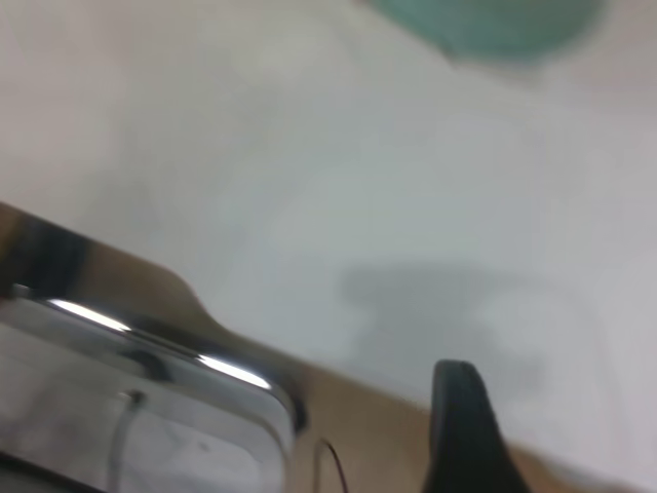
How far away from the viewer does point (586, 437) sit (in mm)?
435

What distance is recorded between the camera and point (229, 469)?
0.425m

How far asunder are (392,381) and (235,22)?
0.904 ft

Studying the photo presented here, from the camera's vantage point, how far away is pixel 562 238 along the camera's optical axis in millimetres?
438

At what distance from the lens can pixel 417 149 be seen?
0.440 meters

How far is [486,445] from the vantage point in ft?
0.307

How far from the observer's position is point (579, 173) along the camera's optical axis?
44.0cm

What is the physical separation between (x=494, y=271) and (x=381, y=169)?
106 mm

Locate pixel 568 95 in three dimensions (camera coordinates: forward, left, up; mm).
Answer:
(442, -172, 110)

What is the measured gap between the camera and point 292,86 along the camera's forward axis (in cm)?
44.1

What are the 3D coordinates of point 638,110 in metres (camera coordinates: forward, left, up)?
(0.442, -0.221, 0.099)

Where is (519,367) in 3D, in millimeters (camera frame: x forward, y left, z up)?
(435, -136, -80)

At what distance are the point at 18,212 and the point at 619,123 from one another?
42.2 cm

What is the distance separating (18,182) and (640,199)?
432mm

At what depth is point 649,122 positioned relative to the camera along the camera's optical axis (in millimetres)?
441

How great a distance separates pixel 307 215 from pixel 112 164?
14.0 centimetres

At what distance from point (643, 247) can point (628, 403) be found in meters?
0.109

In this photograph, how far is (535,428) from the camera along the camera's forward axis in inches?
17.09
